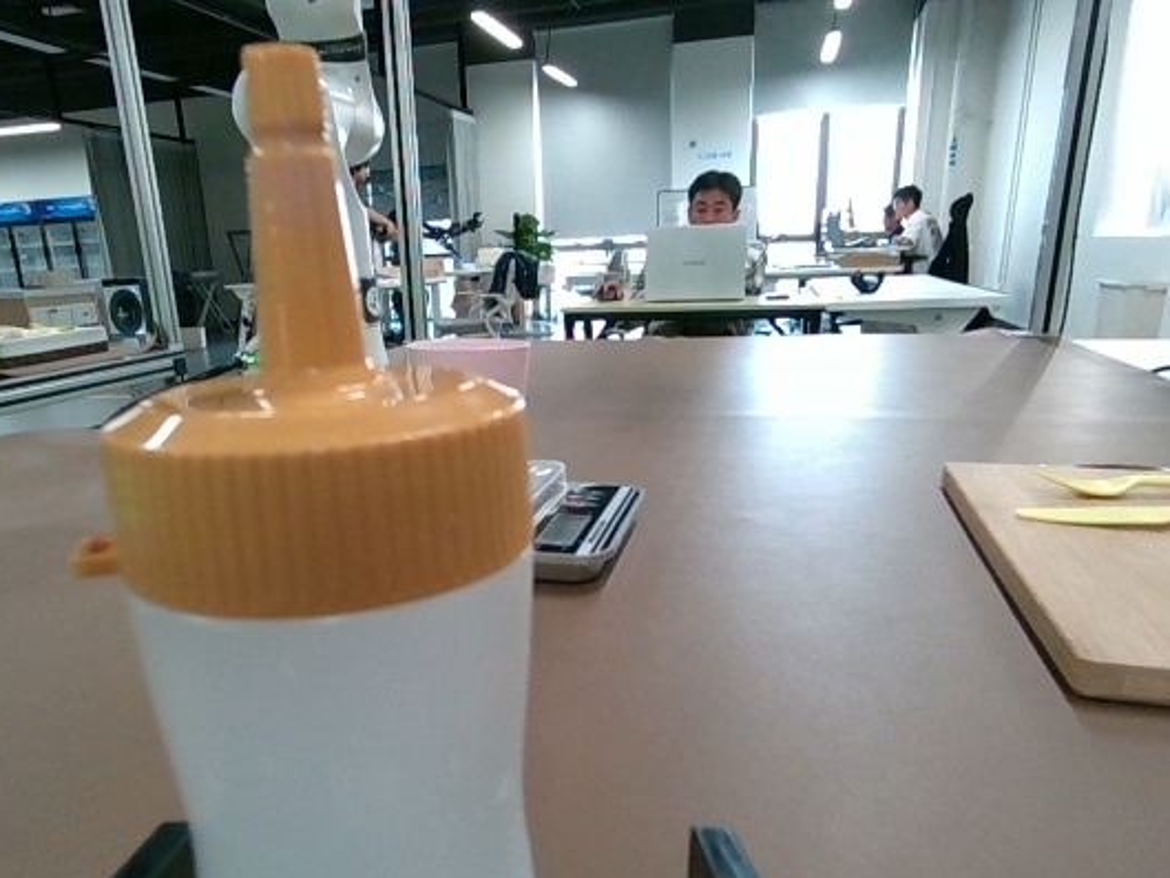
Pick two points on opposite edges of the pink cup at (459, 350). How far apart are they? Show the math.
Physical size ≈ 7.2 cm
Edge pixels: (418, 340), (527, 368)
Size in the image = √((527 - 418)² + (368 - 340)²) = 113 px
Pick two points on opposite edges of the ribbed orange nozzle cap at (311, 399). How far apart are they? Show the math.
Physical size ≈ 5.8 cm
Edge pixels: (290, 45), (324, 612)
Size in the image = √((324 - 290)² + (612 - 45)²) = 568 px
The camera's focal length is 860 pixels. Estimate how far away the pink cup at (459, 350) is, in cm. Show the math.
Distance = focal length × physical size / size in the image = 860 × 7.2 / 113 = 54.8 cm
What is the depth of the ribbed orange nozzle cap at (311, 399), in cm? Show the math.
Distance = focal length × physical size / size in the image = 860 × 5.8 / 568 = 8.8 cm
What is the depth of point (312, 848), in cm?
9.8
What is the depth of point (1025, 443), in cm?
73.7
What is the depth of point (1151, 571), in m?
0.41
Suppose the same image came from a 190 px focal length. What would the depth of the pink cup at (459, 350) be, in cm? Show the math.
Distance = focal length × physical size / size in the image = 190 × 7.2 / 113 = 12.1 cm
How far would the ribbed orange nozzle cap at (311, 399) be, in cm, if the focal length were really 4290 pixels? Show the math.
Distance = focal length × physical size / size in the image = 4290 × 5.8 / 568 = 43.8 cm
